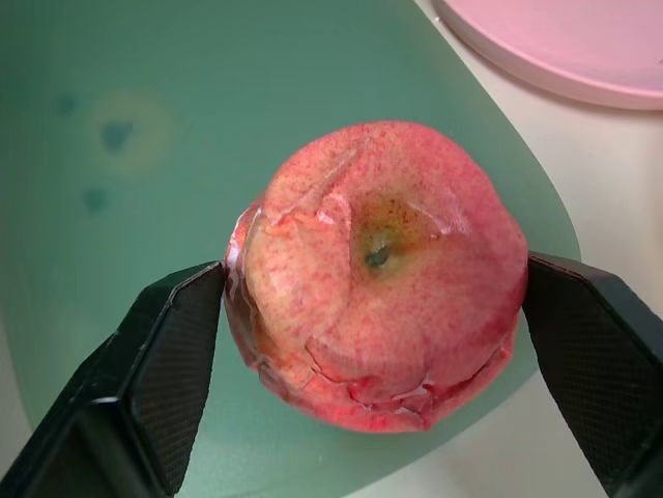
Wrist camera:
the spot at (x=574, y=340) camera range (m):
0.08
3D distance between the apple @ (x=377, y=270) and the spot at (x=587, y=443) (m):
0.05
the spot at (x=511, y=151) camera depth (m):
0.17
the spot at (x=589, y=42) distance from the spot at (x=511, y=151) (m):
0.07
